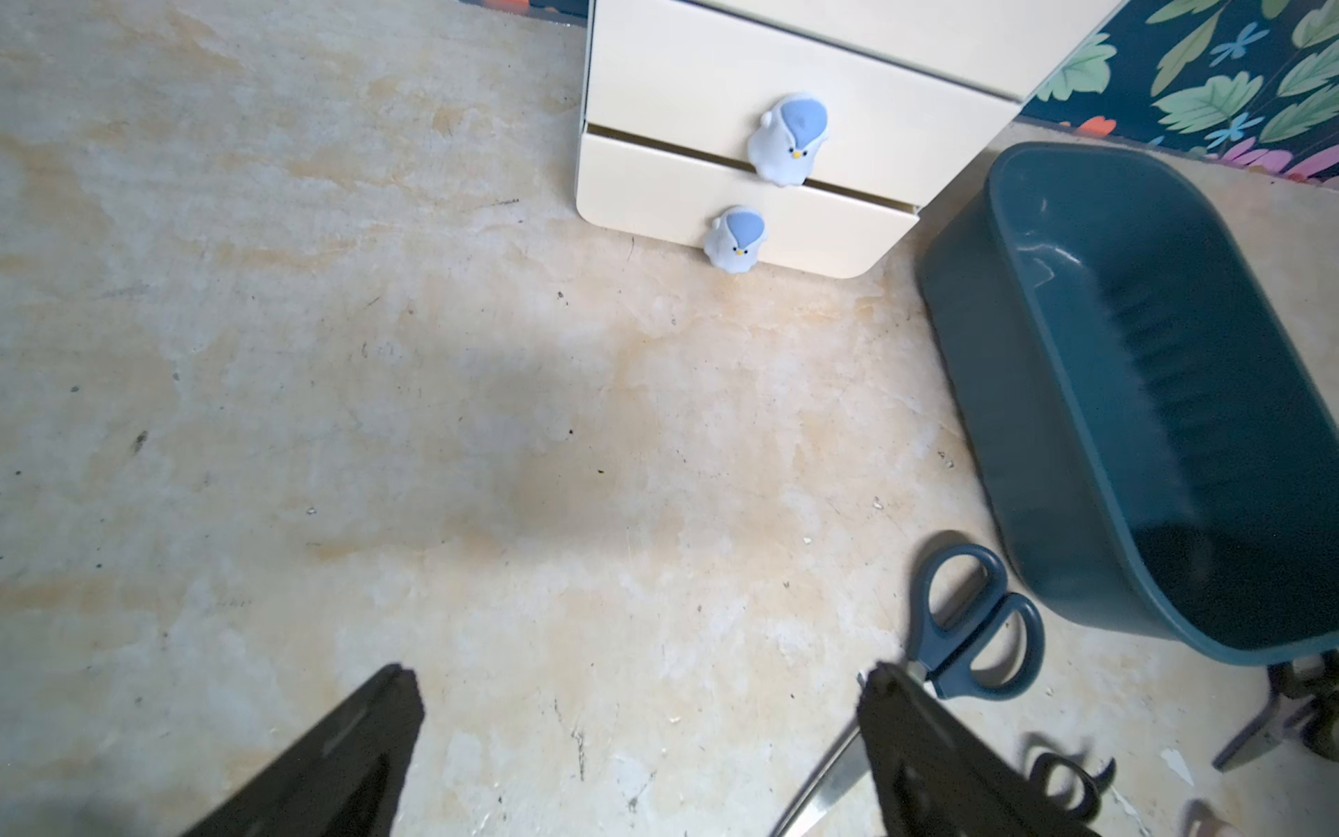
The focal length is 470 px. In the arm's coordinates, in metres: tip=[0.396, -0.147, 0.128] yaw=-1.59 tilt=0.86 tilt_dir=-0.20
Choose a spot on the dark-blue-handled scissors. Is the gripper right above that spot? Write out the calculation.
Dark-blue-handled scissors: pixel (941, 649)
Going straight down, the gripper lands at: (595, 651)
Gap right in the picture ≈ 0.160 m
Gap up in the picture ≈ -0.001 m
Picture right, in the arm's axes = (cos(yaw), sin(yaw)) = (cos(-1.59), sin(-1.59)) = (-0.019, -1.000)
Picture up, in the arm's axes = (-sin(yaw), cos(yaw)) = (1.000, -0.019)
Move = gap right × picture right + gap up × picture up = 0.160 × (-0.019, -1.000) + (-0.001) × (1.000, -0.019) = (-0.004, -0.160) m
Target = tip + move = (0.396, -0.147) + (-0.004, -0.160) = (0.392, -0.307) m
Length of the move = √((-0.004)² + (-0.160)²) = 0.160 m
Lined up (within 0.02 m)? 0.160 ≥ 0.02, so no
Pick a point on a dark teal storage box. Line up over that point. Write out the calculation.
Dark teal storage box: pixel (1151, 425)
Going straight down, the gripper lands at: (595, 651)
Gap right in the picture ≈ 0.335 m
Gap up in the picture ≈ 0.113 m
Picture right, in the arm's axes = (cos(yaw), sin(yaw)) = (cos(-1.59), sin(-1.59)) = (-0.019, -1.000)
Picture up, in the arm's axes = (-sin(yaw), cos(yaw)) = (1.000, -0.019)
Move = gap right × picture right + gap up × picture up = 0.335 × (-0.019, -1.000) + 0.113 × (1.000, -0.019) = (0.107, -0.337) m
Target = tip + move = (0.396, -0.147) + (0.107, -0.337) = (0.503, -0.484) m
Length of the move = √(0.107² + (-0.337)²) = 0.354 m
Lined up already (within 0.02 m)? 0.354 ≥ 0.02, so no
